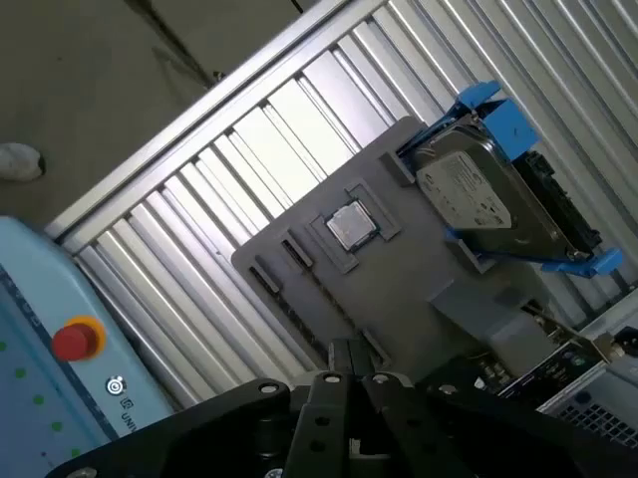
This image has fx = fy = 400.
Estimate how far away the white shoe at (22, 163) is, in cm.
111.1
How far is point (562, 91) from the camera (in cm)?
35.0
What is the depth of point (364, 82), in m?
0.348
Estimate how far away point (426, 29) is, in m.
0.346
